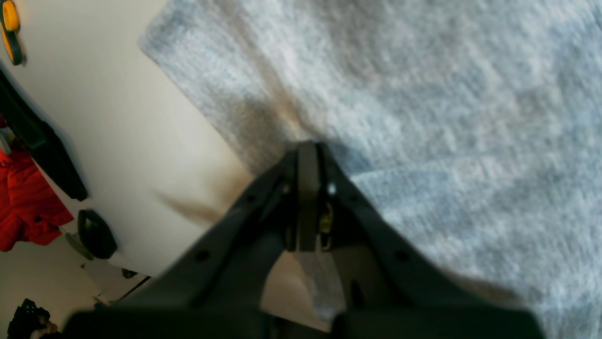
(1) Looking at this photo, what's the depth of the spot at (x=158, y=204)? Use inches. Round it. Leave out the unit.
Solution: 11
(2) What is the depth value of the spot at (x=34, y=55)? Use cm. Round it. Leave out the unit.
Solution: 26
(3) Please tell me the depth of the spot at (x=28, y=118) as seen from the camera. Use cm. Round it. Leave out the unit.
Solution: 35
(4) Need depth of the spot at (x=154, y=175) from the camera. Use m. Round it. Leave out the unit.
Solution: 0.24
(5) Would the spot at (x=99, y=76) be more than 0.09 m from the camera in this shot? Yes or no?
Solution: yes
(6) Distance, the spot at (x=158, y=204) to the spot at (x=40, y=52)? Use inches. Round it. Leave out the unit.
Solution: 7
